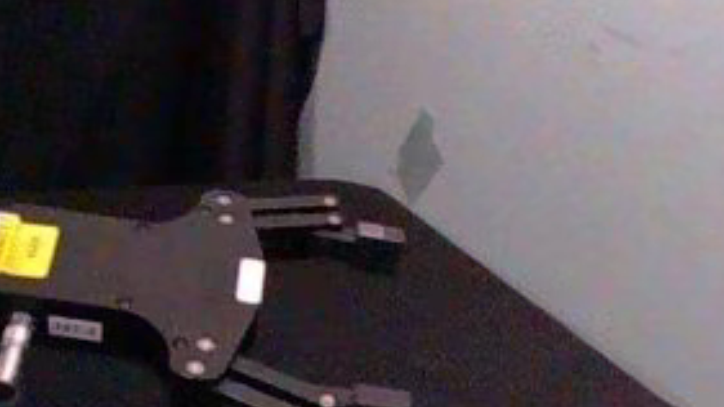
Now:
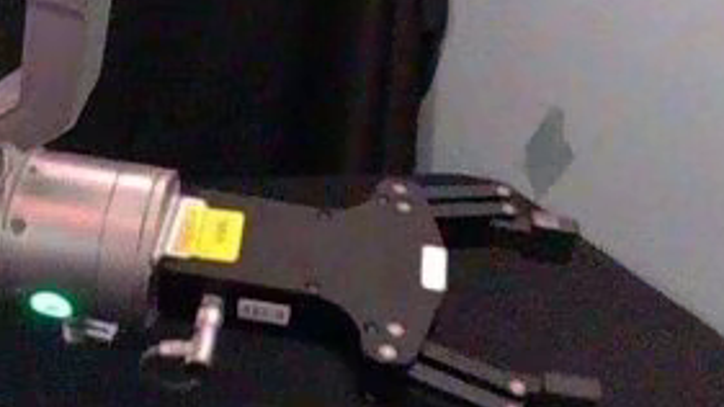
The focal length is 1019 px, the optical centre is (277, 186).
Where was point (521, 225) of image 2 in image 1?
[347, 235]
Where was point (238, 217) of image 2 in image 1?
[52, 232]
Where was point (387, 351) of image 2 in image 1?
[195, 367]
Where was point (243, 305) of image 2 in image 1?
[54, 322]
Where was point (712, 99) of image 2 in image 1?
[566, 104]
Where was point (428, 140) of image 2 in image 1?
[309, 146]
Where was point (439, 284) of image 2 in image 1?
[254, 298]
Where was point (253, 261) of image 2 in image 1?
[65, 277]
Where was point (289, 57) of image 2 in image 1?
[167, 64]
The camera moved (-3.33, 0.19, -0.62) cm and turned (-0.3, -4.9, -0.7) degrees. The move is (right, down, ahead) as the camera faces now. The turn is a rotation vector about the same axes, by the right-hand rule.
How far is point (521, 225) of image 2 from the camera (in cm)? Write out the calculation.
In image 1: (347, 235)
Lens distortion: small
Without the rotation = (347, 235) rotated by (0.3, 4.9, 0.7) degrees = (435, 231)
Shift in x = 435 - 521 = -86 px
Pixels from centre = 435 - 277 = 158 px
Depth = (focal length * move right - pixels from centre * move ahead) / shift = (1019 * (-3.33) - 158 * (-0.62)) / (-86) = (-3393.27 - (-97.96)) / (-86) = -3295.31 / (-86) = 38.3 cm
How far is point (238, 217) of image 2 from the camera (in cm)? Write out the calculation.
In image 1: (52, 232)
Lens distortion: small
Without the rotation = (52, 232) rotated by (0.3, 4.9, 0.7) degrees = (141, 224)
Shift in x = 141 - 238 = -97 px
Pixels from centre = 141 - 277 = -136 px
Depth = (focal length * move right - pixels from centre * move ahead) / shift = (1019 * (-3.33) - (-136) * (-0.62)) / (-97) = (-3393.27 - 84.32) / (-97) = -3477.59 / (-97) = 35.9 cm
